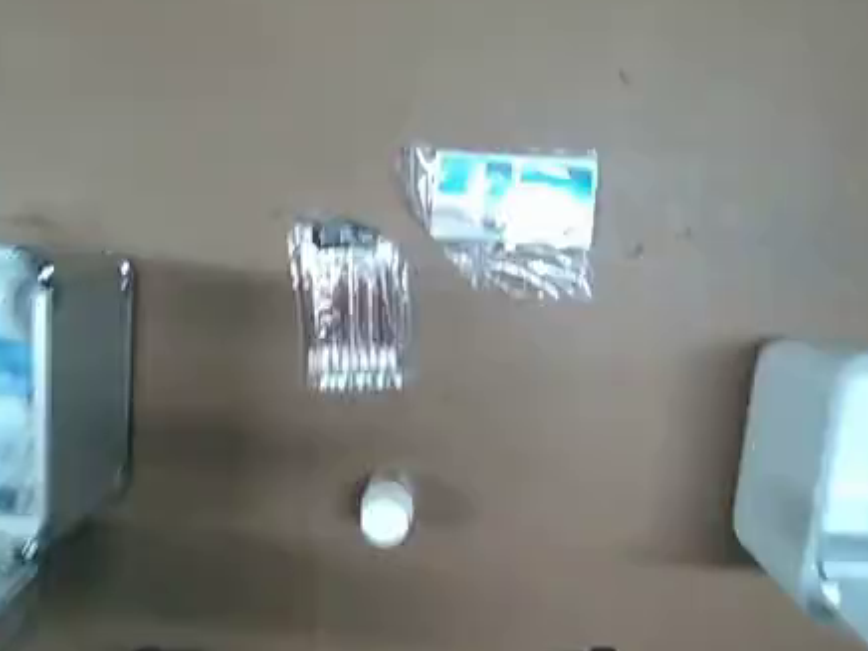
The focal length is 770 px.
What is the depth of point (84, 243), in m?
0.49
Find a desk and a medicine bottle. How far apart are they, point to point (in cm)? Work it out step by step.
Desk: at (739, 60), depth ≈ 45.8 cm
Medicine bottle: at (385, 510), depth ≈ 46.7 cm
Gap across the image ≈ 34.4 cm
Depth gap = 46.7 - 45.8 = 0.9 cm
Distance = √(gap across the image² + depth gap²) = √(34.4² + 0.9²) = 34.4 cm
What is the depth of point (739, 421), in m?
0.51
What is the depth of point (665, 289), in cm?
49.0
